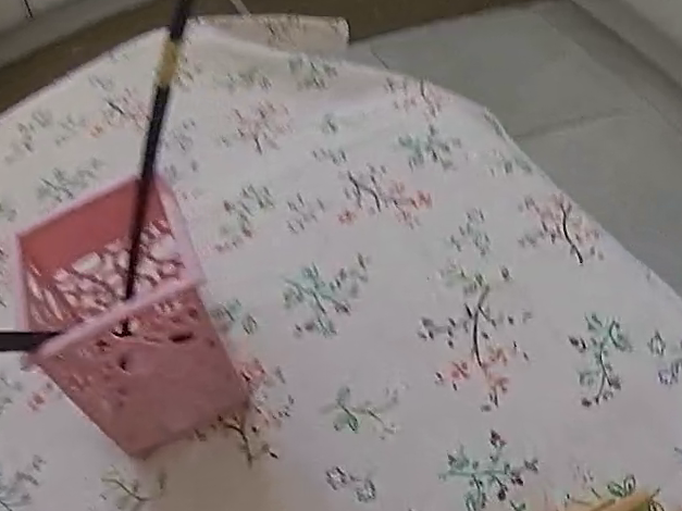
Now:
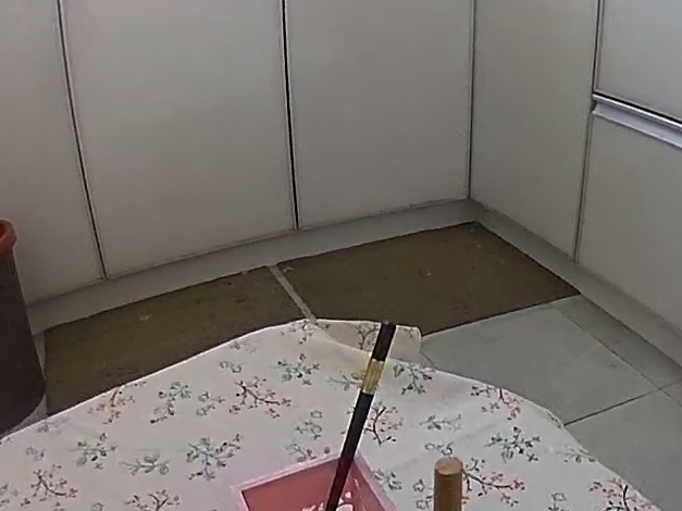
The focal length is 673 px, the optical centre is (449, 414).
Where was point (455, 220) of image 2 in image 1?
out of view
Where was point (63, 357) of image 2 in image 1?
out of view
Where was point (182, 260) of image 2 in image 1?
out of view
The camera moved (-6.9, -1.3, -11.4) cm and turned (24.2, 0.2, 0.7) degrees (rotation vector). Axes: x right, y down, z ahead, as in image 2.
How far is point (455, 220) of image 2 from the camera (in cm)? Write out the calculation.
In image 1: out of view, so can't triangulate
Depth by eye ~ 152.5 cm
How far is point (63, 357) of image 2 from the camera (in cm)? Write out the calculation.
In image 1: out of view, so can't triangulate
Depth by eye ~ 109.8 cm
